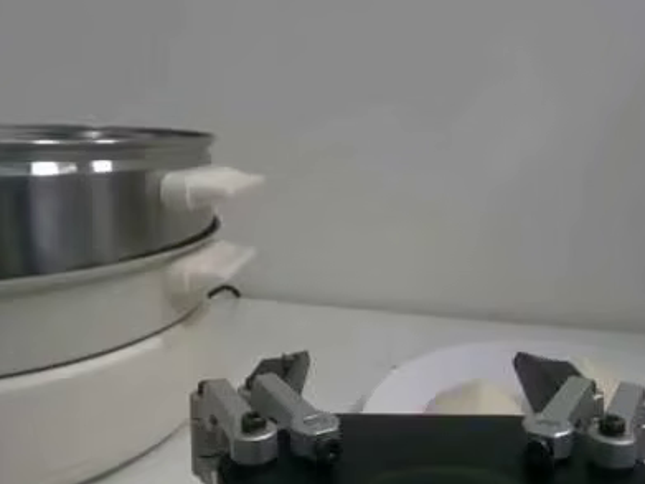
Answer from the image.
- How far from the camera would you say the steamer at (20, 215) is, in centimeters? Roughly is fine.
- 29 cm, roughly.
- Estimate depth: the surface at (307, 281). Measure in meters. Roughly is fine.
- Maybe 0.72 m.
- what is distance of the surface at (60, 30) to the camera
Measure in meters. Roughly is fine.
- Somewhere near 0.75 m.
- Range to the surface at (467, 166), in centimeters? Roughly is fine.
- 63 cm or so.
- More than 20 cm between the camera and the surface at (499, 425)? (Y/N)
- N
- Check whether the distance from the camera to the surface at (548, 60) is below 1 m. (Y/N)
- Y
